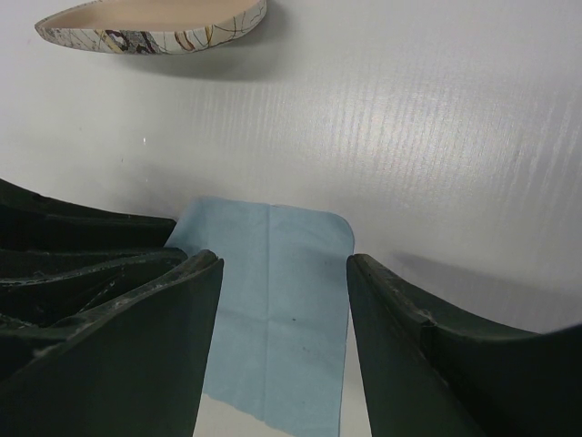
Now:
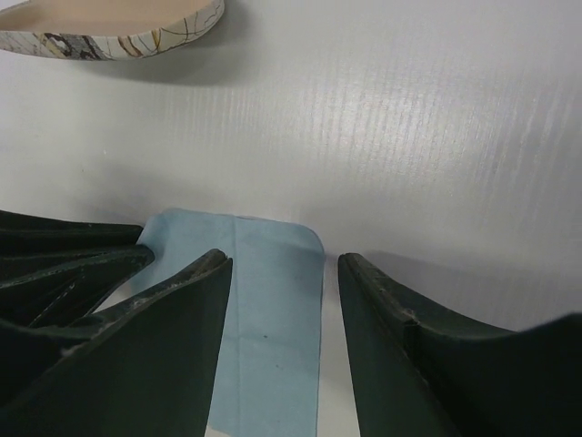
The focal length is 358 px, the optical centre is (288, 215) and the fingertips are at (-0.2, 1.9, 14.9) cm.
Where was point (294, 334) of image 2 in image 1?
[321, 318]
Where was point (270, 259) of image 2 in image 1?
[301, 245]
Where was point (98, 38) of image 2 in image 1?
[156, 33]
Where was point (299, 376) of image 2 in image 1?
[325, 358]
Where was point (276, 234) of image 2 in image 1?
[308, 222]
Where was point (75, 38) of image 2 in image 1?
[134, 34]
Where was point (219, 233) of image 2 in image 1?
[254, 221]
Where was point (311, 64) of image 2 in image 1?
[345, 60]
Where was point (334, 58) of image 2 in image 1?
[366, 55]
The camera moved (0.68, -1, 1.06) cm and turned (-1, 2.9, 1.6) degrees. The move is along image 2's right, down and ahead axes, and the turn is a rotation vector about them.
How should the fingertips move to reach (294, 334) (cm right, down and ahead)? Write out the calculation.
Match in image 1: (321, 318)
Lens distortion: small
Corrected for the turn = (321, 318) rotated by (1, -2.9, -1.6) degrees = (305, 310)
Parallax in y = 310 − 334 = -24 px
Pixels from centre = 310 − 215 = 95 px
Depth = (focal length × move down − pixels from centre × move ahead) / parallax = (358 × (-1) − 95 × 1.06) / (-24) = (-358 − 100.7) / (-24) = -458.7 / (-24) = 19.1 cm
Right of the camera = (x − centre x) × depth / focal length = (294 − 288) × 19.1 / 358 = 0.3 cm
Down from the camera = (y − centre y) × depth / focal length = (334 − 215) × 19.1 / 358 = 6.3 cm
Offset = (right, down, depth) − fingertips = (0.3, 6.3, 19.1) − (-0.2, 1.9, 14.9) = (0.5, 4.4, 4.2) cm
If I closed now, would that point be between the fingertips? no
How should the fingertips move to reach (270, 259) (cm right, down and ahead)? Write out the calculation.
Match in image 1: (301, 245)
Lens distortion: small
Corrected for the turn = (301, 245) rotated by (1, -2.9, -1.6) degrees = (284, 239)
Parallax in y = 239 − 259 = -20 px
Pixels from centre = 239 − 215 = 24 px
Depth = (focal length × move down − pixels from centre × move ahead) / parallax = (358 × (-1) − 24 × 1.06) / (-20) = (-358 − 25.44) / (-20) = -383.44 / (-20) = 19.2 cm
Right of the camera = (x − centre x) × depth / focal length = (270 − 288) × 19.2 / 358 = -1.0 cm
Down from the camera = (y − centre y) × depth / focal length = (259 − 215) × 19.2 / 358 = 2.4 cm
Offset = (right, down, depth) − fingertips = (-1.0, 2.4, 19.2) − (-0.2, 1.9, 14.9) = (-0.8, 0.5, 4.3) cm
If I closed now, would that point be between the fingertips? no
